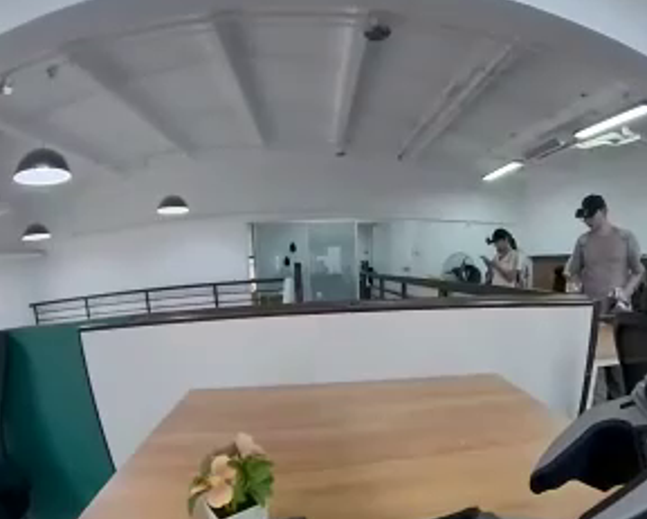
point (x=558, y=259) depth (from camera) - 17.0 feet
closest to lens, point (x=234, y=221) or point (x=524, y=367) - point (x=524, y=367)
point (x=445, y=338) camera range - 3.3 feet
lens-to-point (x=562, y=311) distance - 3.3 feet
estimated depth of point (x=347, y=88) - 14.5 feet
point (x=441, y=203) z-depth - 20.8 feet
